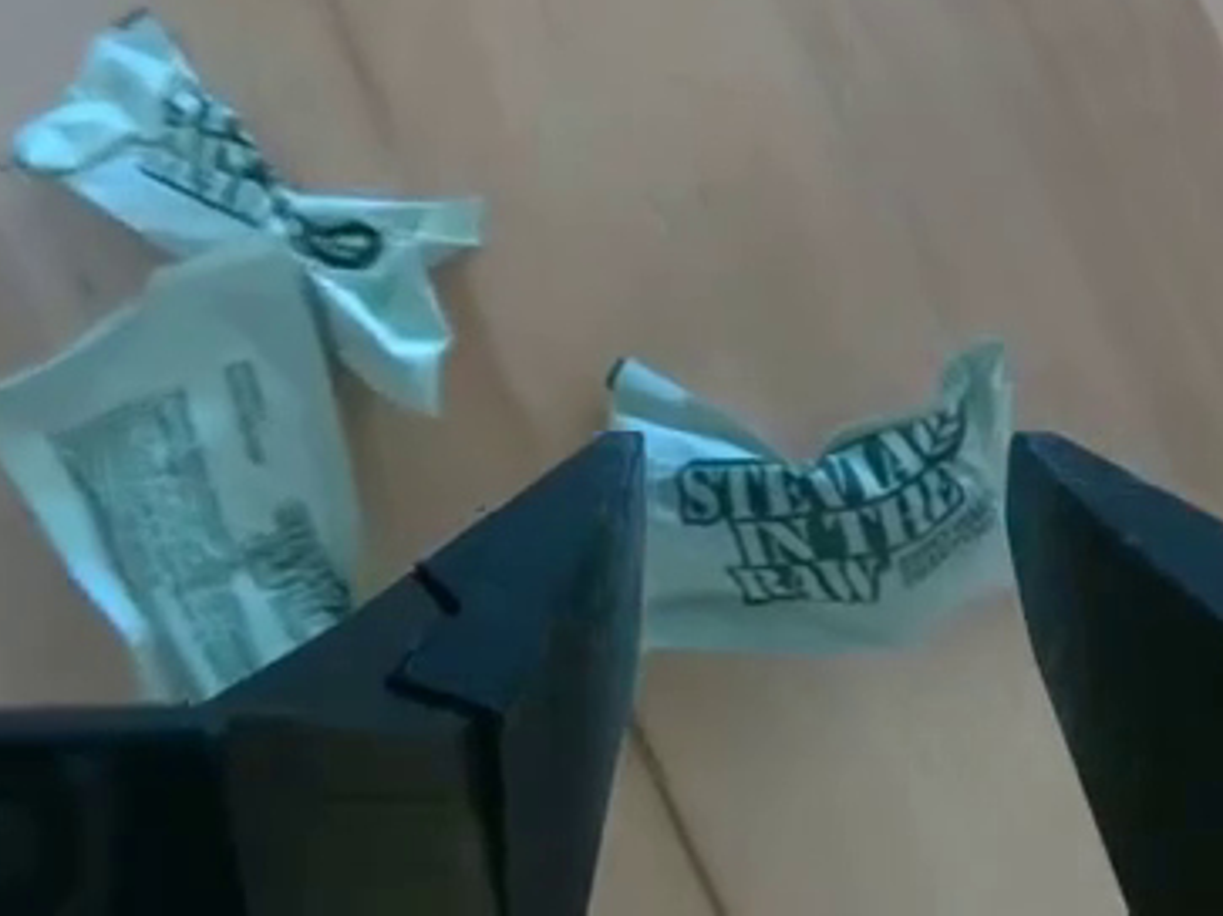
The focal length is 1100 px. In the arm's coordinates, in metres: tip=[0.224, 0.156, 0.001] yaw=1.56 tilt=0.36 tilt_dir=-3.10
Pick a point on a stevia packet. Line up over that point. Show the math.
Stevia packet: at (817, 506)
Spot straight below the gripper: (853, 479)
Offset right in the picture: about -0.003 m
Offset up in the picture: about -0.002 m
Picture right, in the arm's axes = (cos(yaw), sin(yaw)) = (cos(1.56), sin(1.56)) = (0.011, 1.000)
Picture up, in the arm's axes = (-sin(yaw), cos(yaw)) = (-1.000, 0.011)
Move = offset right * picture right + offset up * picture up = -0.003 * (0.011, 1.000) + (-0.002) * (-1.000, 0.011) = (0.002, -0.003) m
Goal = tip + move = (0.224, 0.156) + (0.002, -0.003) = (0.226, 0.153) m
Distance to move = sqrt(0.002^2 + (-0.003)^2) = 0.004 m
Lined up already (within 0.02 m)? 0.004 < 0.02, so yes
